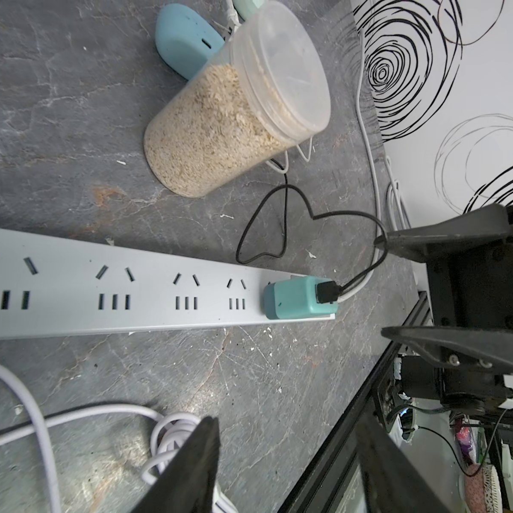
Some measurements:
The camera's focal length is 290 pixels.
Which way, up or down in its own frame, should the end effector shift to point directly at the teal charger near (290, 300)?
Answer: Go down.
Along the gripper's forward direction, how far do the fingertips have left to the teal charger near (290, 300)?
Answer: Estimated 0.125 m.
